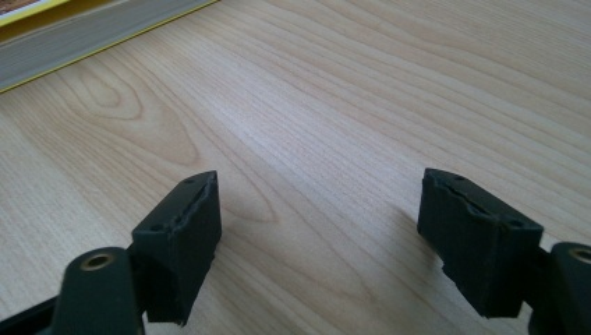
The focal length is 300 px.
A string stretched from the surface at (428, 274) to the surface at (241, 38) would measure 0.136m.
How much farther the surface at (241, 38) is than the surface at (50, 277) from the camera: 0.060m.
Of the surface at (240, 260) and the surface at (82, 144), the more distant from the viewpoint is the surface at (82, 144).
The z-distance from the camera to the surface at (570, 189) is 0.111m.
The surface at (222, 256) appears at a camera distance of 0.100m.
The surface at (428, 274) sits 0.096m from the camera.
